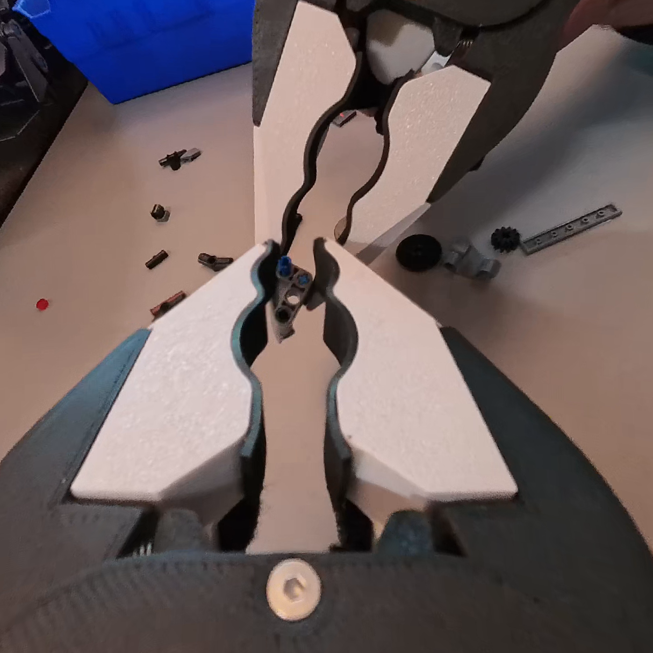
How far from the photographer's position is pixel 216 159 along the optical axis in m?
0.319

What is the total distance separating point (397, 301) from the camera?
0.104 m

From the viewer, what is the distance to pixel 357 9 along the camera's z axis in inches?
5.00

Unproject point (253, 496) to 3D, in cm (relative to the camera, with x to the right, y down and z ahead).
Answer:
(-3.4, 7.6, 20.3)

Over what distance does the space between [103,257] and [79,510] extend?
287 mm

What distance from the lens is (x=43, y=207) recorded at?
353 millimetres

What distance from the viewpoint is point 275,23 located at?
0.431 ft

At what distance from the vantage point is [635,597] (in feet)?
0.189

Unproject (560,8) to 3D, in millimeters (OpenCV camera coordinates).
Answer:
(67, -93, 122)

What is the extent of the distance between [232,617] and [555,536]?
43 millimetres

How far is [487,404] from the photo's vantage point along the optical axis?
3.17 inches

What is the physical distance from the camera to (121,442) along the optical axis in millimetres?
70

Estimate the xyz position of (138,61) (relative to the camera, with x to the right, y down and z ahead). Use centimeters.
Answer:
(-16.8, -23.7, 35.3)

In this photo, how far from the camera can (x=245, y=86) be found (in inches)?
13.89
